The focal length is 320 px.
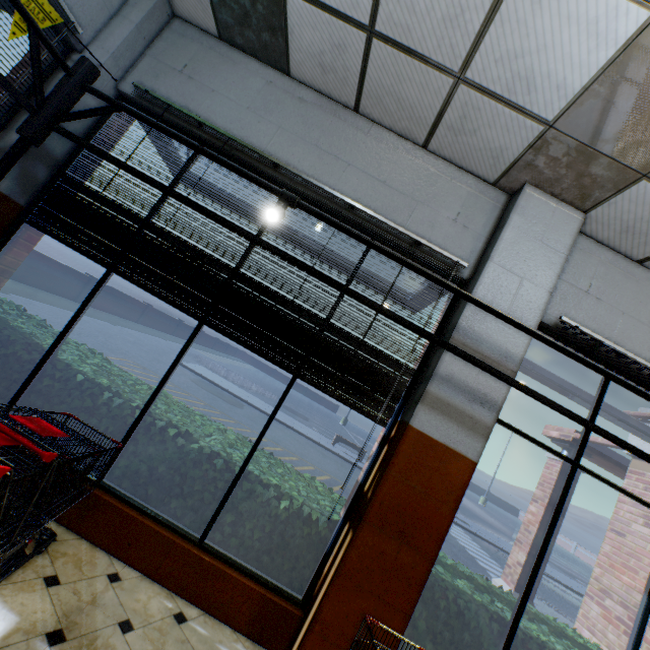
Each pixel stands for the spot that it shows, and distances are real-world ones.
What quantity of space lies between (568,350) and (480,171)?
215 centimetres

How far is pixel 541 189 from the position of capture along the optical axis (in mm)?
3375

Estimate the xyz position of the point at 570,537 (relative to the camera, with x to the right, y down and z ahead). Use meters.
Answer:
(54.67, 47.42, 72.44)

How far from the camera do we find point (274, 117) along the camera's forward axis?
11.9 ft

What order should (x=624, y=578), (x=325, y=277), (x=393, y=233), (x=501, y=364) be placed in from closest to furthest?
(x=325, y=277)
(x=501, y=364)
(x=393, y=233)
(x=624, y=578)

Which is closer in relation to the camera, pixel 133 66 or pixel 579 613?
pixel 133 66

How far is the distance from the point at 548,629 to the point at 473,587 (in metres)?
0.98

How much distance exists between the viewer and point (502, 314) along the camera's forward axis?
2.56 m

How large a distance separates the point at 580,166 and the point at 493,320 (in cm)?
159

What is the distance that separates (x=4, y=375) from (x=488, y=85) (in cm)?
522

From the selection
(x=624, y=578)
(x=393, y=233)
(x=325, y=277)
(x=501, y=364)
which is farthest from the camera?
(x=624, y=578)

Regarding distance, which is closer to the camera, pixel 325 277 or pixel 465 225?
pixel 325 277

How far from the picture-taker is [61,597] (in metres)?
2.25

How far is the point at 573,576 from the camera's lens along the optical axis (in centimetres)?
2030

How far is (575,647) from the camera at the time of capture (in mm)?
3453

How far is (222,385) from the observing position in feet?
51.5

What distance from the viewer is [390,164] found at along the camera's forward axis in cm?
362

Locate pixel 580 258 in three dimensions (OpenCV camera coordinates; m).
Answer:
(2.80, -0.73, 3.56)

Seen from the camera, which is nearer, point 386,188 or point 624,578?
point 386,188

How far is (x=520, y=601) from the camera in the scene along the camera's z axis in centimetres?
304

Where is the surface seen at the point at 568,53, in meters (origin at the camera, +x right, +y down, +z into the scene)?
(1.73, -1.93, 2.31)

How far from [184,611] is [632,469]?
26.2 ft

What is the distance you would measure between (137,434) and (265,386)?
28.1 m
